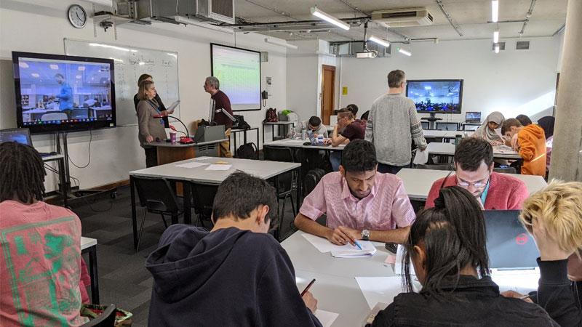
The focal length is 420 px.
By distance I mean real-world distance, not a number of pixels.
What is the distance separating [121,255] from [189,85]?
477 cm

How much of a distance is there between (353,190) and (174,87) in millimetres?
6026

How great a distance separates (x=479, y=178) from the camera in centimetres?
228

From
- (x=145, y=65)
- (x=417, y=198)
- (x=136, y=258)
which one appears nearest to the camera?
(x=417, y=198)

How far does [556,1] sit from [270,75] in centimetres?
646

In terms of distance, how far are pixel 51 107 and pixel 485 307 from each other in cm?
562

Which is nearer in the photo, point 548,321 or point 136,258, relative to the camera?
point 548,321

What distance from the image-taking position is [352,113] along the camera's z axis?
654 cm

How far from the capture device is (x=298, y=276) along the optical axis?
72.7 inches

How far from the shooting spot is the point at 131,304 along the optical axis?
10.1 feet

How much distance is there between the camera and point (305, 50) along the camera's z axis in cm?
1180

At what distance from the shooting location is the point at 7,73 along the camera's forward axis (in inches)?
197

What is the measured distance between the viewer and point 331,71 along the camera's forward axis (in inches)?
524

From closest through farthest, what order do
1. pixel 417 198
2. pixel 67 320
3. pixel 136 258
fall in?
pixel 67 320, pixel 417 198, pixel 136 258

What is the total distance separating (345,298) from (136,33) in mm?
6368

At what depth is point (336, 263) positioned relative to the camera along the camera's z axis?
1991 millimetres

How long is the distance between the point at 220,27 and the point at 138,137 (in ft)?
8.60

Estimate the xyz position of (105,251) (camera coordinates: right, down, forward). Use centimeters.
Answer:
(-182, 86, 408)

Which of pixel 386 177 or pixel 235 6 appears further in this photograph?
pixel 235 6

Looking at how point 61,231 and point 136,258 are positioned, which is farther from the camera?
point 136,258

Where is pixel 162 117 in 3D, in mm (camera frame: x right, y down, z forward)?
(-1928, -694, 6266)

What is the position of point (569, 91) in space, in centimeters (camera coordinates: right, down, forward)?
(266, -69, 398)

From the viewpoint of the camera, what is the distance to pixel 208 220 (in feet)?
13.8
